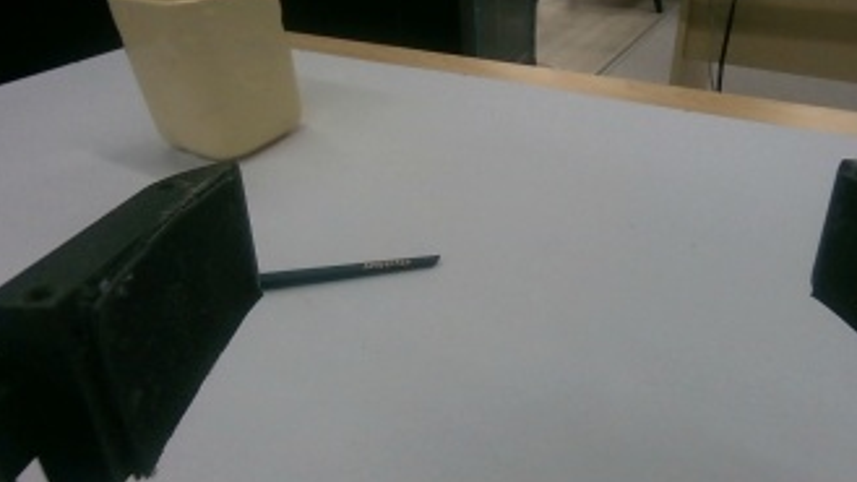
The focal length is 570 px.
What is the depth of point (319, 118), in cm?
45.4
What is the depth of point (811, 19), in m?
1.408
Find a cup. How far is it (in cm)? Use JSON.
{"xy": [196, 19], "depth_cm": 33.6}
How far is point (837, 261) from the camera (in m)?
0.088
